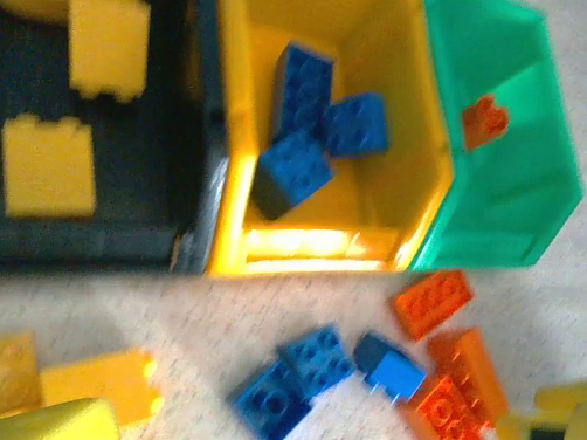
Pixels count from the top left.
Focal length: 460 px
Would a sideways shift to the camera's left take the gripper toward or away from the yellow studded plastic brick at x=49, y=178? Toward
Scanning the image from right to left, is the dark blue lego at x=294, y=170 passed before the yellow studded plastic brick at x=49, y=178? Yes
